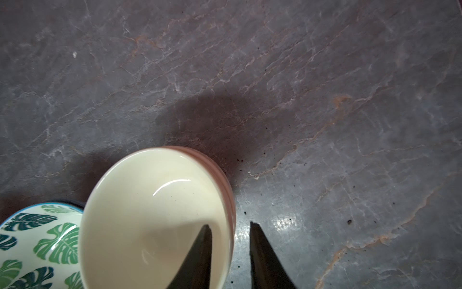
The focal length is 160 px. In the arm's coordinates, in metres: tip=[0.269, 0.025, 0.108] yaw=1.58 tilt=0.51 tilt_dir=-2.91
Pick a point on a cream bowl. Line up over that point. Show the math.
Cream bowl: pixel (164, 192)
Going straight down, the gripper lands at: (239, 189)
Error right in the picture ≈ -0.074 m
Error up in the picture ≈ 0.005 m
Picture right, in the arm's axes = (cos(yaw), sin(yaw)) = (cos(1.58), sin(1.58)) = (-0.009, 1.000)
Picture up, in the arm's axes = (-sin(yaw), cos(yaw)) = (-1.000, -0.009)
Move = error right * picture right + error up * picture up = -0.074 * (-0.009, 1.000) + 0.005 * (-1.000, -0.009) = (-0.004, -0.074) m
Target = tip + move = (0.269, 0.025) + (-0.004, -0.074) = (0.265, -0.049) m
Length of the move = sqrt((-0.004)^2 + (-0.074)^2) = 0.074 m
Already lined up (within 0.02 m)? 0.074 >= 0.02, so no
